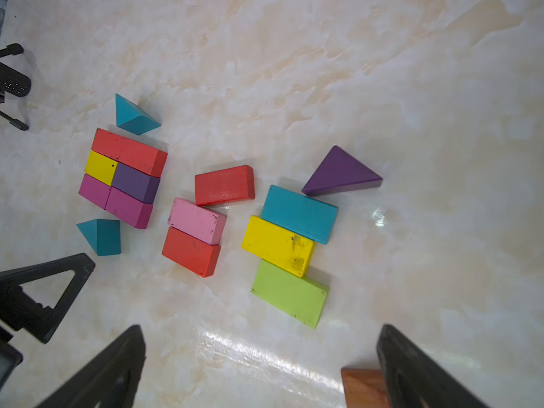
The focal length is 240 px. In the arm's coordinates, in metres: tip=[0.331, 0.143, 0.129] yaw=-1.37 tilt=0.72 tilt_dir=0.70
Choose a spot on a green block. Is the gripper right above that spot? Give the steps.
Green block: at (295, 295)
Spot straight below the gripper: (312, 294)
Error right in the picture ≈ -0.014 m
Error up in the picture ≈ -0.002 m
Picture right, in the arm's axes = (cos(yaw), sin(yaw)) = (cos(-1.37), sin(-1.37)) = (0.199, -0.980)
Picture up, in the arm's axes = (-sin(yaw), cos(yaw)) = (0.980, 0.199)
Move = error right · picture right + error up · picture up = -0.014 · (0.199, -0.980) + (-0.002) · (0.980, 0.199) = (-0.005, 0.013) m
Goal = tip + move = (0.331, 0.143) + (-0.005, 0.013) = (0.326, 0.156) m
Distance to move = √((-0.005)² + 0.013²) = 0.014 m
Lined up (within 0.02 m)? 0.014 < 0.02, so yes
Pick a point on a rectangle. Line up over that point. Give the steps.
Rectangle: at (276, 244)
Spot straight below the gripper: (312, 294)
Error right in the picture ≈ -0.029 m
Error up in the picture ≈ 0.037 m
Picture right, in the arm's axes = (cos(yaw), sin(yaw)) = (cos(-1.37), sin(-1.37)) = (0.199, -0.980)
Picture up, in the arm's axes = (-sin(yaw), cos(yaw)) = (0.980, 0.199)
Move = error right · picture right + error up · picture up = -0.029 · (0.199, -0.980) + 0.037 · (0.980, 0.199) = (0.030, 0.036) m
Goal = tip + move = (0.331, 0.143) + (0.030, 0.036) = (0.361, 0.179) m
Distance to move = √(0.030² + 0.036²) = 0.047 m
Already lined up (within 0.02 m)? 0.047 ≥ 0.02, so no
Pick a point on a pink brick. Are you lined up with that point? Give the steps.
Pink brick: at (200, 222)
Spot straight below the gripper: (312, 294)
Error right in the picture ≈ -0.110 m
Error up in the picture ≈ 0.057 m
Picture right, in the arm's axes = (cos(yaw), sin(yaw)) = (cos(-1.37), sin(-1.37)) = (0.199, -0.980)
Picture up, in the arm's axes = (-sin(yaw), cos(yaw)) = (0.980, 0.199)
Move = error right · picture right + error up · picture up = -0.110 · (0.199, -0.980) + 0.057 · (0.980, 0.199) = (0.034, 0.119) m
Goal = tip + move = (0.331, 0.143) + (0.034, 0.119) = (0.365, 0.262) m
Distance to move = √(0.034² + 0.119²) = 0.124 m
Lined up (within 0.02 m)? 0.124 ≥ 0.02, so no
